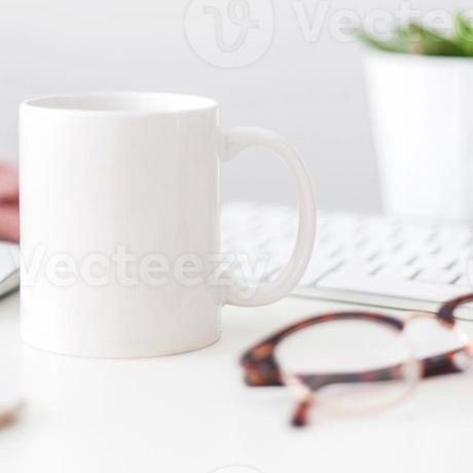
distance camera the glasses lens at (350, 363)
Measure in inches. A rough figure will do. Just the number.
26

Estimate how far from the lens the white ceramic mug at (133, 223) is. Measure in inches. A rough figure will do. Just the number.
26

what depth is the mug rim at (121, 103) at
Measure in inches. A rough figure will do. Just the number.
29

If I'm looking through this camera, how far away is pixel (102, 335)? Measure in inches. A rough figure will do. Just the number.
26

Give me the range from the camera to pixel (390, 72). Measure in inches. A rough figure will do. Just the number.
35

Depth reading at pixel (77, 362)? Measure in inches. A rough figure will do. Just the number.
26

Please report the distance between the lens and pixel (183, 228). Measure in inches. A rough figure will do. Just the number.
27

